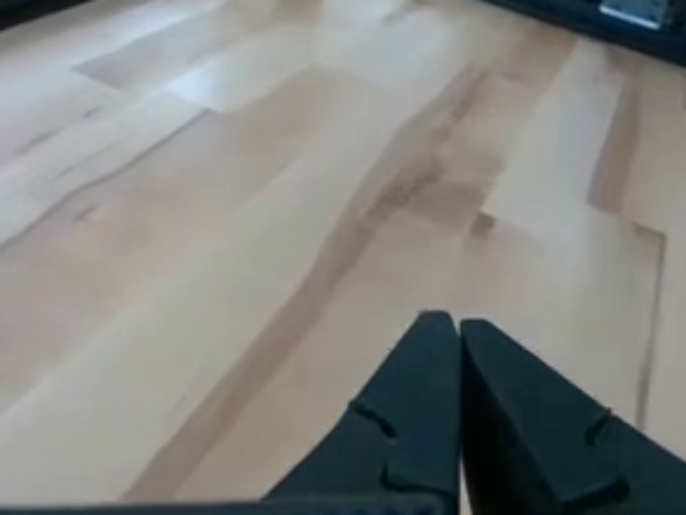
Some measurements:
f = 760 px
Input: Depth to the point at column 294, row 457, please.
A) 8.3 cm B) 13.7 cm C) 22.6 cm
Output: C
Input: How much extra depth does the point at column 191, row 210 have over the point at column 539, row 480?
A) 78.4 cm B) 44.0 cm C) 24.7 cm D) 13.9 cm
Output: C
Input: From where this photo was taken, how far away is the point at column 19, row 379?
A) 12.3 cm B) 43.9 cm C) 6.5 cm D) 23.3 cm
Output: D
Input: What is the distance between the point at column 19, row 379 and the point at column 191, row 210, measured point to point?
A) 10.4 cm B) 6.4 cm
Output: A
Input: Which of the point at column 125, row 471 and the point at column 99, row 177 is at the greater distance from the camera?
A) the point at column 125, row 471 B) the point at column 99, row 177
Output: B
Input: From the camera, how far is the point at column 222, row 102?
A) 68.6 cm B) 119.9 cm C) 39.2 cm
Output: C
